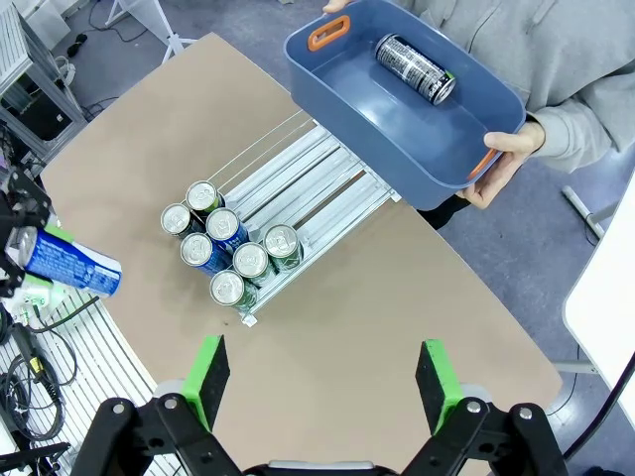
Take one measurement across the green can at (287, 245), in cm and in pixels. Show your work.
True size ≈ 4.7 cm
Edges: (269, 254), (298, 240)
Size in pixels = √((298 − 269)² + (254 − 240)²) = 32 px
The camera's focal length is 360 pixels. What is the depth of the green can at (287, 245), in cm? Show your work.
Distance from the camera = focal length × true size ÷ size in pixels = 360 × 4.7 ÷ 32 = 52.9 cm
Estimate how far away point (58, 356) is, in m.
0.732
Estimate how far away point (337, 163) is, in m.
0.693
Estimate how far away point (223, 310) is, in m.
0.634
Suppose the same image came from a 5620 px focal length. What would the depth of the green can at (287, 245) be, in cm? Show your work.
Distance from the camera = focal length × true size ÷ size in pixels = 5620 × 4.7 ÷ 32 = 825.4 cm
